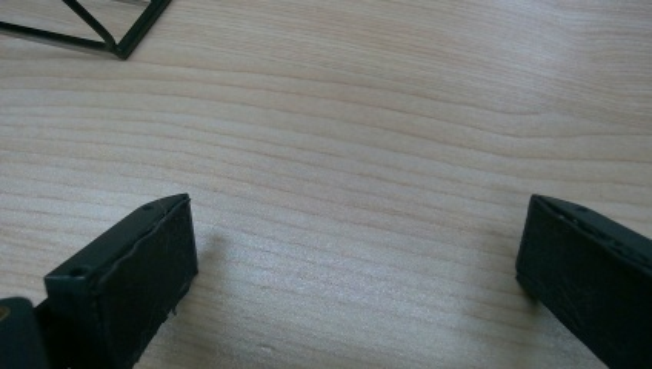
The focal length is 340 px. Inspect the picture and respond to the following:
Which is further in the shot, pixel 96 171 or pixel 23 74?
pixel 23 74

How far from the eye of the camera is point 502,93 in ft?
0.41

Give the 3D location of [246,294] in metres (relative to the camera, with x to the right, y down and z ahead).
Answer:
(-0.022, 0.031, 0.092)

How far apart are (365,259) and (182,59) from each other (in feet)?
0.35

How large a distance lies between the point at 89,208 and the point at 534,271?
127 millimetres

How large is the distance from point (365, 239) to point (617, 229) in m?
0.06

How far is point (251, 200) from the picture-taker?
0.345 ft

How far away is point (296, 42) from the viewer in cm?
13.7

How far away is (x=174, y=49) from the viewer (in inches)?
5.35

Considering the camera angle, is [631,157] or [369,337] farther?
[631,157]

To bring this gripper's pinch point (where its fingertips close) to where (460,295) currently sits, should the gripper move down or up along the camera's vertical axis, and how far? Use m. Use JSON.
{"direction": "down", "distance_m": 0.024}

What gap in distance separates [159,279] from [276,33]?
0.11 meters

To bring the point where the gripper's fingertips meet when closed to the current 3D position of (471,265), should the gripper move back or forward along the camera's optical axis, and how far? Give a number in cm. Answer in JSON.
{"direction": "back", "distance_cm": 1.7}

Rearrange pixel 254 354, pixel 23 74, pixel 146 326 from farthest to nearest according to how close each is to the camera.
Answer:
pixel 23 74, pixel 254 354, pixel 146 326

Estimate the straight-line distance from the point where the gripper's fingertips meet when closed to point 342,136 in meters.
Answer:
0.02

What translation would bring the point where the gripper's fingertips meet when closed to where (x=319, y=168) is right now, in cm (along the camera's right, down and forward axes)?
(-1.1, -1.2, -0.2)

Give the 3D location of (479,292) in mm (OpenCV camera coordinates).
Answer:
(42, 30, 92)

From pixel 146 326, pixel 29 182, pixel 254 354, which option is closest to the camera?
pixel 146 326

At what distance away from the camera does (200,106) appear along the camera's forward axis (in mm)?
122

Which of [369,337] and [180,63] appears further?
[180,63]

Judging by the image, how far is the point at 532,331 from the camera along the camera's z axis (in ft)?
0.29

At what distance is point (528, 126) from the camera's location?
11.7cm

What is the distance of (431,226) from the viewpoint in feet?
0.33

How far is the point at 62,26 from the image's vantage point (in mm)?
143

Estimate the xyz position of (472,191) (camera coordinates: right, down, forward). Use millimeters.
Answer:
(47, 2, 106)

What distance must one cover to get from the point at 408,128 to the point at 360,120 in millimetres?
17

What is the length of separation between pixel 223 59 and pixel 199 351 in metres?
0.10
